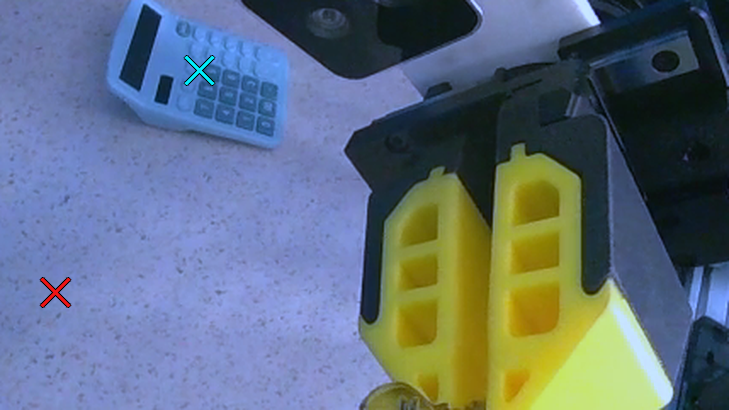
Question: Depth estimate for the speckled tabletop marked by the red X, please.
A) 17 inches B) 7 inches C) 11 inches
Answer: A

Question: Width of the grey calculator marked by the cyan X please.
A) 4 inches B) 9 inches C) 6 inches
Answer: C

